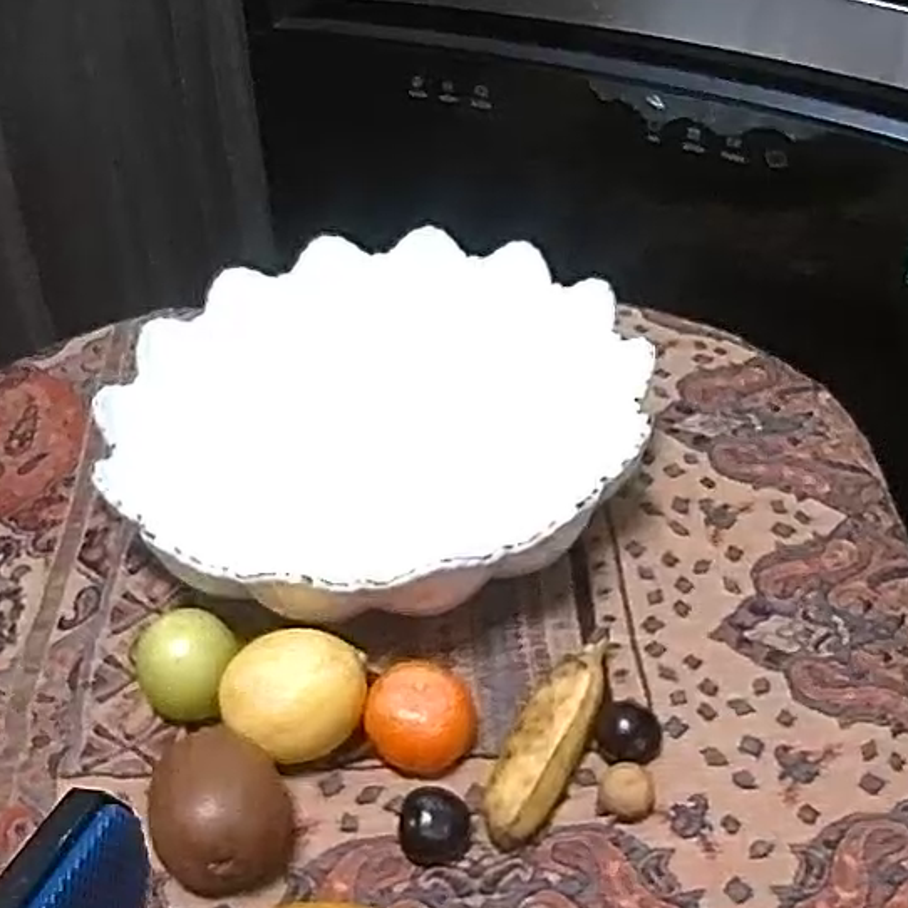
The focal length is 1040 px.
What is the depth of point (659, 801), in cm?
40.3
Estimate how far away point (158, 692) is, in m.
0.412
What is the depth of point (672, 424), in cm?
58.2
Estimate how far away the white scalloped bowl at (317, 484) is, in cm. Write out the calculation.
Physical span ≈ 27.4 cm
Opposite edges: (105, 447), (644, 403)
Span in pixels = √((644 − 105)² + (447 − 403)²) = 541 px
Distance = focal length × physical span ÷ span in pixels = 1040 × 27.4 ÷ 541 = 52.7 cm
